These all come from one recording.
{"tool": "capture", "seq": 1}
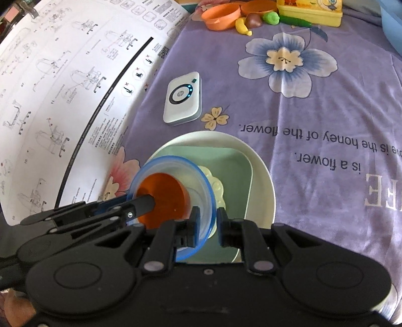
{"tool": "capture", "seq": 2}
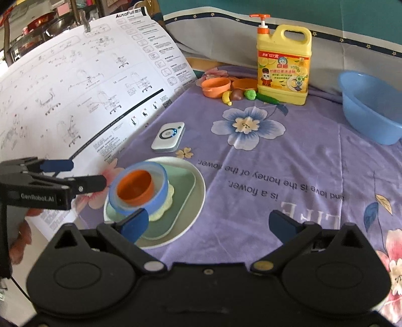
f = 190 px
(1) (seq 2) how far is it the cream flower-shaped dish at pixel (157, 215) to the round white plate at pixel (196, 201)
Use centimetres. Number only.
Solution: 6.6
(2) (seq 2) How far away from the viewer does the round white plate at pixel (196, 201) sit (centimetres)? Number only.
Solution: 28.3
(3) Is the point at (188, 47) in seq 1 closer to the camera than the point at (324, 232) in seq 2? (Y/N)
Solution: N
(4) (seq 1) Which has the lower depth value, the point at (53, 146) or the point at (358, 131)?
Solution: point at (358, 131)
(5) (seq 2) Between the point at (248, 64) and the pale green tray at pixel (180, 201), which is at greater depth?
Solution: point at (248, 64)
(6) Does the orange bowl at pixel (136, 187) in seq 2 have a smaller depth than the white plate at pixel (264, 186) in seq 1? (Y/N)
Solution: N
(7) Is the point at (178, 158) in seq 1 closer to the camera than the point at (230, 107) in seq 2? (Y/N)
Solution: Y
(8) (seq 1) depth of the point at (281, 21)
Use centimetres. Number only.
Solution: 28.8
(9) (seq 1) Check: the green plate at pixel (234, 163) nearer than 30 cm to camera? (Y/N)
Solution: Y
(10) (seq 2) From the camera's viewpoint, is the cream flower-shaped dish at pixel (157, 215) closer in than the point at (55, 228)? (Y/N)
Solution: Y
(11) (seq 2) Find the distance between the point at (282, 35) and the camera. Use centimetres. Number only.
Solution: 36.2
